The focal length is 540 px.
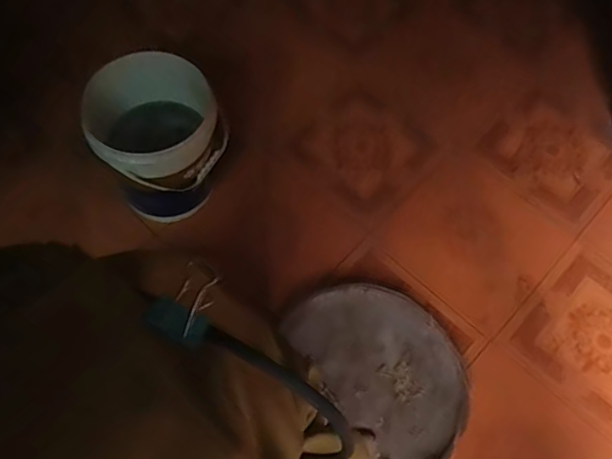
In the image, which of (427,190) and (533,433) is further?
(427,190)

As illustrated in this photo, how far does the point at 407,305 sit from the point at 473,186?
1.395 feet

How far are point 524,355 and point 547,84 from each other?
90.3 centimetres

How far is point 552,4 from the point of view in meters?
1.974

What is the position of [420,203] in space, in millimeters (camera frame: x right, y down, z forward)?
(312, -71, 1507)

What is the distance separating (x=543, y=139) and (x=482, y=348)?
68.4cm

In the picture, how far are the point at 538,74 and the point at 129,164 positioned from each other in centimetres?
135.8

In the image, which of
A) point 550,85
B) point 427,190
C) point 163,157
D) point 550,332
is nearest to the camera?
point 163,157

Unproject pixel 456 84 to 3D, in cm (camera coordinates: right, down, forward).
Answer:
(48.6, -47.0, 178.5)

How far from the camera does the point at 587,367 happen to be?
1353 millimetres

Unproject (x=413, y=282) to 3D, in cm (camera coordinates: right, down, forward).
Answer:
(27.4, 13.6, 140.6)

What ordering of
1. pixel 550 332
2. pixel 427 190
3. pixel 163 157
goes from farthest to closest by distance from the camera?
pixel 427 190, pixel 550 332, pixel 163 157

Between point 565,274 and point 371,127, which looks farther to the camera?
point 371,127

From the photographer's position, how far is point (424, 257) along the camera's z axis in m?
1.438

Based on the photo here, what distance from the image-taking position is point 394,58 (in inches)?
73.23

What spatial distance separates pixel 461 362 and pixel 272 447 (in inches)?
46.04

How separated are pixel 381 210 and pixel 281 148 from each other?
325 mm

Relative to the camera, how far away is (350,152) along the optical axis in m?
1.576

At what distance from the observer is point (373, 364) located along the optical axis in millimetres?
1299

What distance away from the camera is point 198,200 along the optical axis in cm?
145.3

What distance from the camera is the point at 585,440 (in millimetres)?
1247

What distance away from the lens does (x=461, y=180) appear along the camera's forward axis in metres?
1.560
